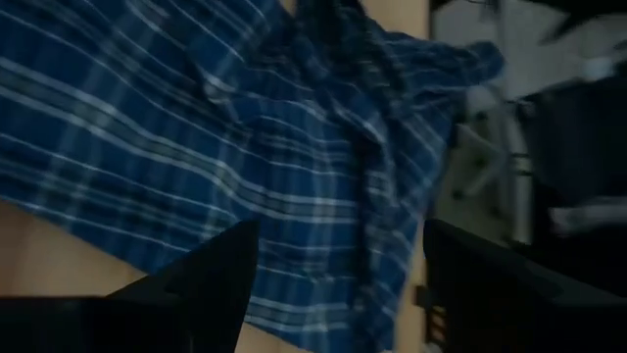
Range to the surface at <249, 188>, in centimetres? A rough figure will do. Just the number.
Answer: 29
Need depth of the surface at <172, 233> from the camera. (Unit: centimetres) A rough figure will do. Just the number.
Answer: 26
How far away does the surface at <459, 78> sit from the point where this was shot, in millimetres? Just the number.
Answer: 363
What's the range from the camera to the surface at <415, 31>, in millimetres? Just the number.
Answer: 488
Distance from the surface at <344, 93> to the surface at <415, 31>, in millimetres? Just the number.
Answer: 235
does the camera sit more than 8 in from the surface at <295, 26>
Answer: Yes.
